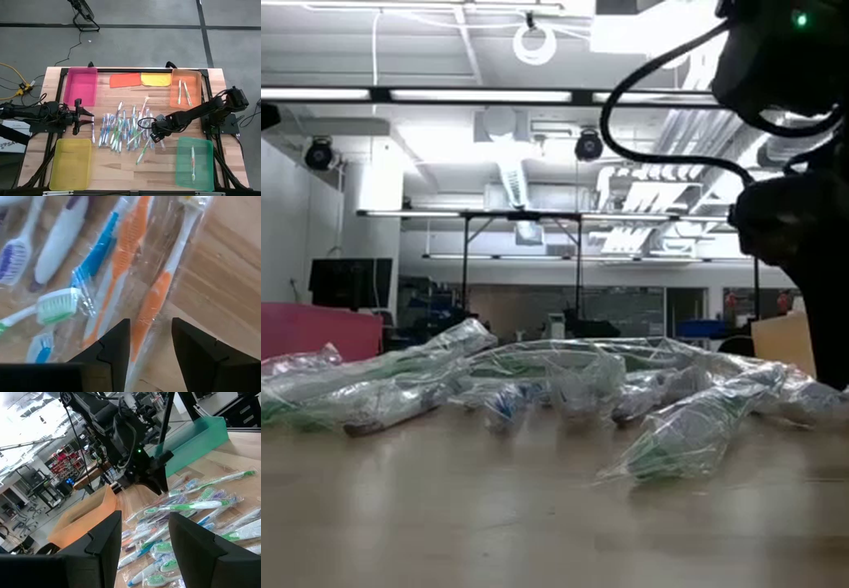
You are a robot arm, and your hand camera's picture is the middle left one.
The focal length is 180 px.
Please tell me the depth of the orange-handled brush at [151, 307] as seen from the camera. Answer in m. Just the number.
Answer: 0.111
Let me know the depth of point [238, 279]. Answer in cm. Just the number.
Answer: 9.7
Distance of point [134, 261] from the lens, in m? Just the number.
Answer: 0.106
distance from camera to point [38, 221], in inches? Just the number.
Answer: 4.3
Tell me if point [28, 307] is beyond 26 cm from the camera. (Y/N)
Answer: N.
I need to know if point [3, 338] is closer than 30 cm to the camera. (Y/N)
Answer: Y.
